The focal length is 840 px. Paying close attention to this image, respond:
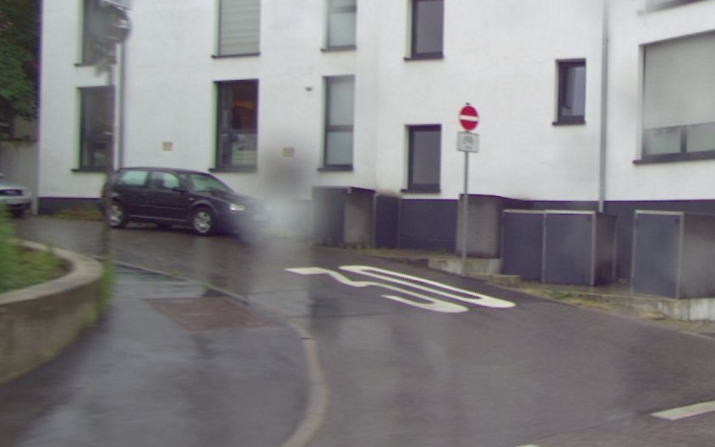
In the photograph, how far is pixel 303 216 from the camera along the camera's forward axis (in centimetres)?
1977

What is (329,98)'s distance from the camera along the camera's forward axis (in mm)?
20771

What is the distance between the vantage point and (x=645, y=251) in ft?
40.5

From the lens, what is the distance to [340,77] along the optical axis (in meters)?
20.6

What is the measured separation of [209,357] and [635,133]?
10577 mm

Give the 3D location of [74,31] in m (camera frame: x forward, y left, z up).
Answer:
(24.42, 7.50, 4.99)

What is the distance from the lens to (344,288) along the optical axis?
472 inches

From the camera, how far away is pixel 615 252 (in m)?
15.3

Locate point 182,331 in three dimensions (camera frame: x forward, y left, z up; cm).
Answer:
(827, 161, -98)

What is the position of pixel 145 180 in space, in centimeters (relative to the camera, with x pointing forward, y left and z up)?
(2001, 466, 93)

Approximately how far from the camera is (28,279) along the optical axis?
8.00 m

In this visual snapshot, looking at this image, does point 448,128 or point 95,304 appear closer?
point 95,304

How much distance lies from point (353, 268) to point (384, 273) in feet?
1.94

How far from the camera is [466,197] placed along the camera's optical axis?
15.0m

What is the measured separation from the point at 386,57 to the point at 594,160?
17.1 ft

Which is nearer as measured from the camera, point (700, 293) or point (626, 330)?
point (626, 330)

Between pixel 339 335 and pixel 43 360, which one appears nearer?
pixel 43 360

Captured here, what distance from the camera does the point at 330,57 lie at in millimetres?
20508

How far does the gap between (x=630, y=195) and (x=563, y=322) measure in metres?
5.92

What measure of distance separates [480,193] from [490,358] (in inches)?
271

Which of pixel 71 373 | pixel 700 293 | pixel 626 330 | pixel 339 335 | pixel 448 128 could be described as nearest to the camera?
pixel 71 373

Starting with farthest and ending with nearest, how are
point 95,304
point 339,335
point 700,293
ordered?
point 700,293 > point 339,335 > point 95,304

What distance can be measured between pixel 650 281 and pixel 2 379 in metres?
8.90
